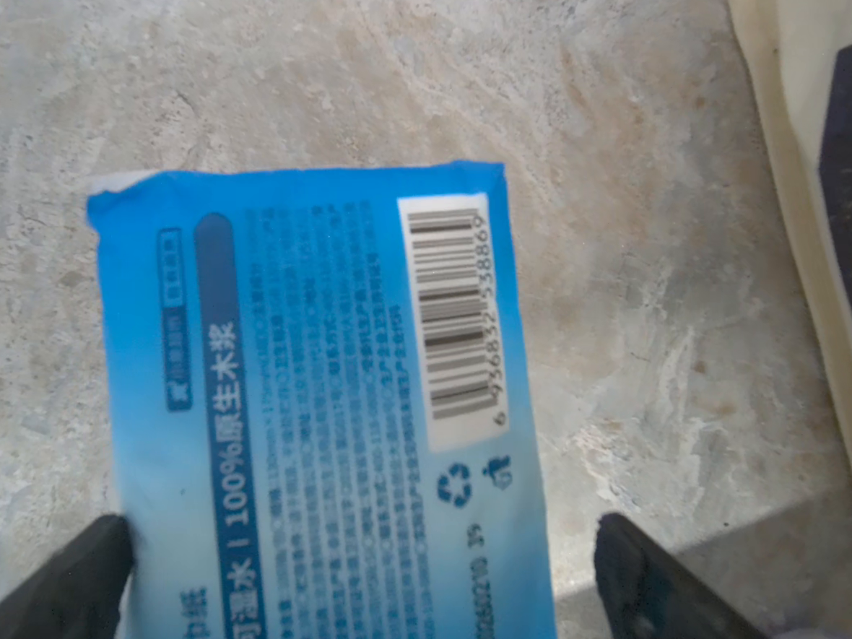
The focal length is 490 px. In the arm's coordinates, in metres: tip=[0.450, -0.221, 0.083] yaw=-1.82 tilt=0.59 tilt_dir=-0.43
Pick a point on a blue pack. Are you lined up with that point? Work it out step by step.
Blue pack: pixel (319, 380)
Where the gripper would land: (365, 533)
Offset right in the picture ≈ -0.009 m
Offset up in the picture ≈ 0.029 m
Picture right, in the arm's axes = (cos(yaw), sin(yaw)) = (cos(-1.82), sin(-1.82)) = (-0.247, -0.969)
Picture up, in the arm's axes = (-sin(yaw), cos(yaw)) = (0.969, -0.247)
Move = offset right × picture right + offset up × picture up = -0.009 × (-0.247, -0.969) + 0.029 × (0.969, -0.247) = (0.030, 0.002) m
Goal = tip + move = (0.450, -0.221) + (0.030, 0.002) = (0.480, -0.219) m
Distance to move = √(0.030² + 0.002²) = 0.030 m
Lined up (within 0.02 m)? 0.030 ≥ 0.02, so no
